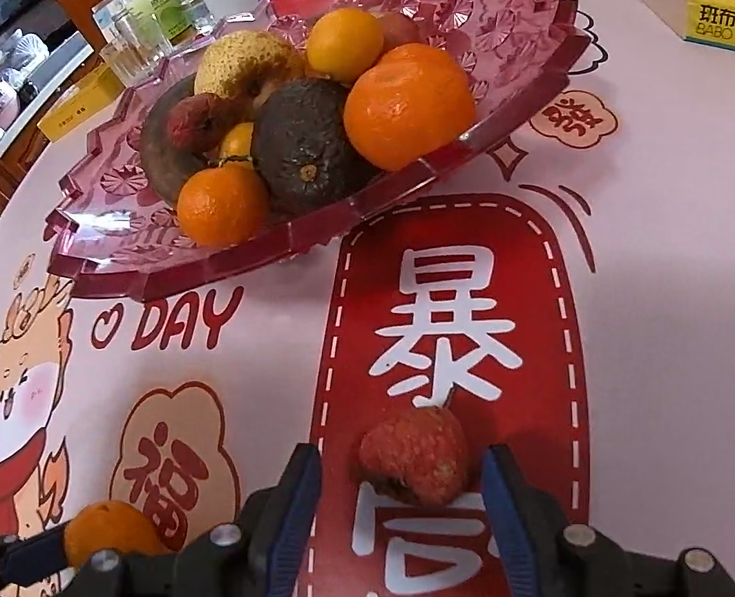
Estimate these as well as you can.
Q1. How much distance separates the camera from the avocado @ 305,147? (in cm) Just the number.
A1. 14.8

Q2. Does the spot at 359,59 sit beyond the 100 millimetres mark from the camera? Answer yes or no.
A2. yes

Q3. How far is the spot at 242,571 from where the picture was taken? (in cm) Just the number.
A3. 6.6

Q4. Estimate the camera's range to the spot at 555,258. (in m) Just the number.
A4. 0.153

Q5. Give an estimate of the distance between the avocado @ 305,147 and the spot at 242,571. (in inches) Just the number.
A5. 5.3

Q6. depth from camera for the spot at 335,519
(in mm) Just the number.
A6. 127

